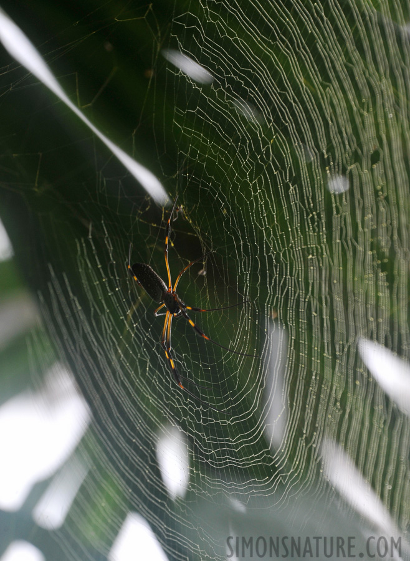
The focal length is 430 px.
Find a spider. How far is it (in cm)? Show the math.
Pixel: (172, 305)
Endpoints: (174, 200), (214, 409)
Span in pixels = √((214 - 174)² + (409 - 200)²) = 213 px
True span ≈ 11.0 cm
Depth = focal length × true span / span in pixels = 430 × 11.0 / 213 = 22.2 cm
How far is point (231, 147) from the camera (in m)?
0.174
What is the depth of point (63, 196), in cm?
21.3
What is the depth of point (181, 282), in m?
0.222
